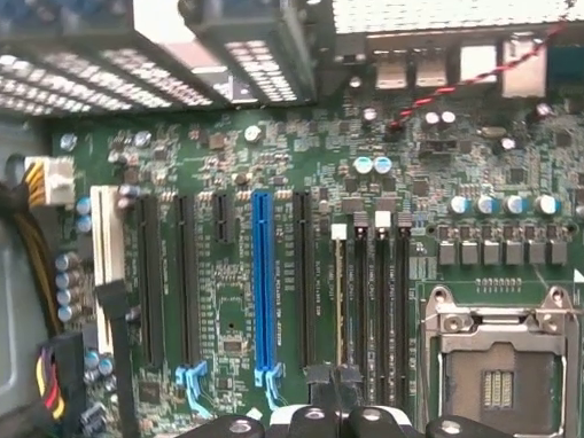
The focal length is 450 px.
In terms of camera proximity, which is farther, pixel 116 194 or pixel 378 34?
pixel 116 194

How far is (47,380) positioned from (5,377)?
24mm

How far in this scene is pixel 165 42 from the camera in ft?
0.454

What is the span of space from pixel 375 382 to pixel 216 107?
0.160 metres

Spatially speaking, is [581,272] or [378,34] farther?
[581,272]

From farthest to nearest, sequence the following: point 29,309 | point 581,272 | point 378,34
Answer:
point 29,309 → point 581,272 → point 378,34

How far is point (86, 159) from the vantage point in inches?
9.64

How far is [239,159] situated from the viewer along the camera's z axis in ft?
0.768

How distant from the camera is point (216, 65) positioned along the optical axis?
0.163 meters

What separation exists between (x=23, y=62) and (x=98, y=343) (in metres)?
0.153

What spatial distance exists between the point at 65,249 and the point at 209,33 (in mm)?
171

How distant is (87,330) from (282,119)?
15.5cm

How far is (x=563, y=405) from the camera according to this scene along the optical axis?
211 mm

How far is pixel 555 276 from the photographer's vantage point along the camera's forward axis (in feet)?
0.705

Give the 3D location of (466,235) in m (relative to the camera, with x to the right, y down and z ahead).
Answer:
(0.086, 0.008, 0.219)

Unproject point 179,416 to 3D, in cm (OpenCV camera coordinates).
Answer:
(-6.1, 10.8, 24.5)

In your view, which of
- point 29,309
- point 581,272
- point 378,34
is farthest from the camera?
point 29,309

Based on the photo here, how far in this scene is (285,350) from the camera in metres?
0.235

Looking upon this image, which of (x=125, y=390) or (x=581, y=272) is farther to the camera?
(x=125, y=390)

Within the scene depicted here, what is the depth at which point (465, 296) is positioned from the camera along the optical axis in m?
0.221

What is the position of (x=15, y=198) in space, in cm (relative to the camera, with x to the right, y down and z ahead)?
(-12.0, -0.9, 19.9)

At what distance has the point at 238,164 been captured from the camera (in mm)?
234

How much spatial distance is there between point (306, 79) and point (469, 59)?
0.070 m
